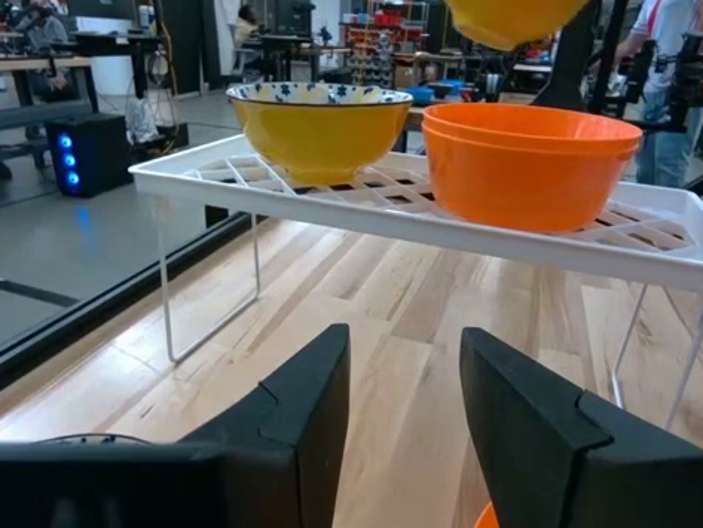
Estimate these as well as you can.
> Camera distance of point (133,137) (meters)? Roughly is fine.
It's about 3.70 meters away.
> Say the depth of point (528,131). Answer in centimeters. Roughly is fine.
That's 31 centimeters.
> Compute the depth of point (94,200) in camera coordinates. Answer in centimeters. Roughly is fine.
The depth is 324 centimeters.
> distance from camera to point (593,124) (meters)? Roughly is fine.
The camera is 0.30 meters from point (593,124).
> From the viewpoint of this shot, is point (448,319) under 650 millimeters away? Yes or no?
Yes.
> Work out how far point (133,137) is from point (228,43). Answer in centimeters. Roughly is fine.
Estimated: 105 centimeters.
